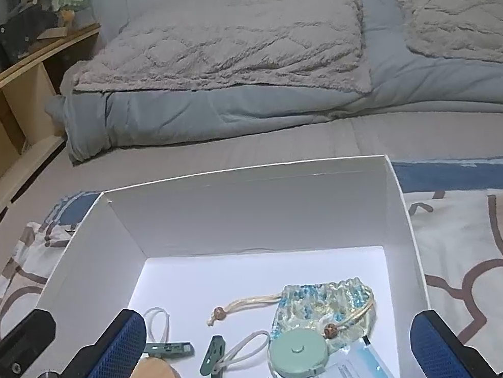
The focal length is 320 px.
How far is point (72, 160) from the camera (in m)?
0.65
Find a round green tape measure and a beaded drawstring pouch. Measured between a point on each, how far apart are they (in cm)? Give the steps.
Round green tape measure: at (299, 354), depth ≈ 24.6 cm
Beaded drawstring pouch: at (324, 305), depth ≈ 28.3 cm
Difference in the image plane ≈ 4.1 cm
Depth difference = 28.3 - 24.6 = 3.7 cm
Total distance = sqrt(difference in the image plane^2 + depth difference^2) = sqrt(4.1^2 + 3.7^2) = 5.5 cm
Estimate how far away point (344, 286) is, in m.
0.29
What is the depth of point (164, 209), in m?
0.32
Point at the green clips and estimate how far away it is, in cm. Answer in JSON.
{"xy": [212, 359], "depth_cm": 25.9}
